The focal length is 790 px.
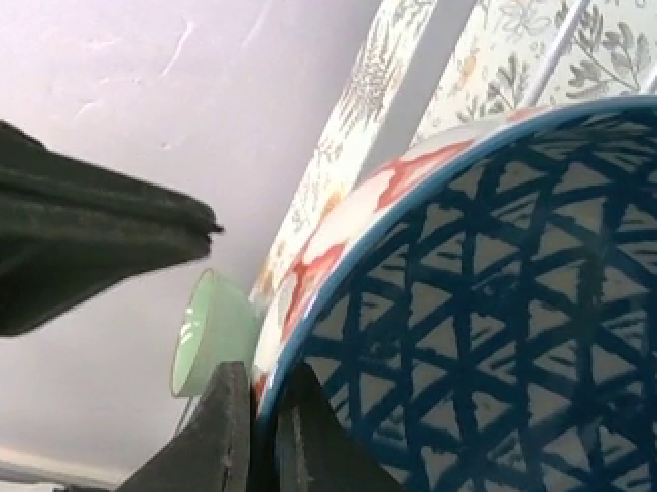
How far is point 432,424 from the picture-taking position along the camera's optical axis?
0.182 meters

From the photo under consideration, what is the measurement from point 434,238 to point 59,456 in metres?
0.903

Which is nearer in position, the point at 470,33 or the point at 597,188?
the point at 597,188

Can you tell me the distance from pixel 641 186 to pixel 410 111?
0.376 m

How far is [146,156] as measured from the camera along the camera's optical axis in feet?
2.519

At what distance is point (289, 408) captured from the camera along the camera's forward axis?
11.5 centimetres

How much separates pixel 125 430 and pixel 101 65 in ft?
1.501

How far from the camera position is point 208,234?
0.182 metres

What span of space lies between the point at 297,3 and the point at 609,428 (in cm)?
58.8

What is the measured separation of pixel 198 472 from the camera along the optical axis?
0.090 metres

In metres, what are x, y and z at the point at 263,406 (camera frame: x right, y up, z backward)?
(-0.010, -0.023, -0.115)

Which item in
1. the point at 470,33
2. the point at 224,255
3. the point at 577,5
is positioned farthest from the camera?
the point at 224,255

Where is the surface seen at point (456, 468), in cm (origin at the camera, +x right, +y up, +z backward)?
(2.9, -5.1, -18.1)

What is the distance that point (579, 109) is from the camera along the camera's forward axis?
13.1 cm

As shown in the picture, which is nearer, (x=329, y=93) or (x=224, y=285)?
(x=224, y=285)

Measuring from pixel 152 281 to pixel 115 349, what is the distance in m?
0.105

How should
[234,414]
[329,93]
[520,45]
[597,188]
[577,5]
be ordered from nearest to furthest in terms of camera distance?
[234,414]
[597,188]
[577,5]
[520,45]
[329,93]

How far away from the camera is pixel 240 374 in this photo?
0.134m

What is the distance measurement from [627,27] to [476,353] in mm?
205

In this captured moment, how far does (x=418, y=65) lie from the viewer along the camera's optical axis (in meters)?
0.548

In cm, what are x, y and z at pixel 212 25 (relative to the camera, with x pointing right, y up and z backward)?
(-10.4, 19.7, -71.1)

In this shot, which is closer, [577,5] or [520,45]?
[577,5]

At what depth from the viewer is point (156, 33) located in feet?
2.325
